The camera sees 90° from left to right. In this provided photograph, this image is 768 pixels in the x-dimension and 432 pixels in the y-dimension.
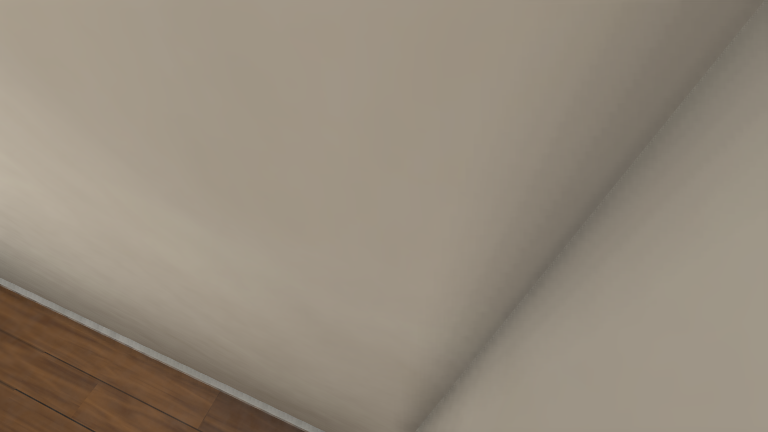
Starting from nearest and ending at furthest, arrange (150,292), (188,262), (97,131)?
(97,131)
(188,262)
(150,292)

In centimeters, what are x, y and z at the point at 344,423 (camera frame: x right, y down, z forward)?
(-8.8, 46.5, 86.5)

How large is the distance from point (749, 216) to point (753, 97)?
0.022 m

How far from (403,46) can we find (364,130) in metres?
0.035

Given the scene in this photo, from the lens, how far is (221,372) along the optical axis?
3.473 feet

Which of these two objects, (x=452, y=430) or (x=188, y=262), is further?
(x=188, y=262)

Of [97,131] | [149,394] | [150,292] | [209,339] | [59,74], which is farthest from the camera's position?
[149,394]

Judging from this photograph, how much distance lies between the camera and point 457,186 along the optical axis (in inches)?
5.24

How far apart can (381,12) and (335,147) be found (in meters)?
0.055

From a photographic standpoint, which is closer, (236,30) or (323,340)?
(236,30)

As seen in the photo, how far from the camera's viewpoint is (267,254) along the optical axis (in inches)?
9.84

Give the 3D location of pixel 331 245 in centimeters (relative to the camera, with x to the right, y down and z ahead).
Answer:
(-2.8, 1.6, 20.5)

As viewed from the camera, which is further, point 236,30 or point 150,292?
point 150,292

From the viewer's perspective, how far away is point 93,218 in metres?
0.343

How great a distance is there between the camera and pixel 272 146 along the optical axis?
0.512 feet

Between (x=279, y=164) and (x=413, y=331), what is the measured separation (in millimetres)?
150

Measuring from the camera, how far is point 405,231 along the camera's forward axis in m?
0.167

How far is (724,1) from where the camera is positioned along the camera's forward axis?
69 millimetres

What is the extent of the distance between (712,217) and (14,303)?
229.5 centimetres

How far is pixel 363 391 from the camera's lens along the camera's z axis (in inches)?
19.16

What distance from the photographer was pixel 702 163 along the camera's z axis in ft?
0.226

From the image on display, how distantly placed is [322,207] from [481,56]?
0.344 feet

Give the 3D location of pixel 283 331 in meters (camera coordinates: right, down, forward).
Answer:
(-0.104, 0.120, 0.400)
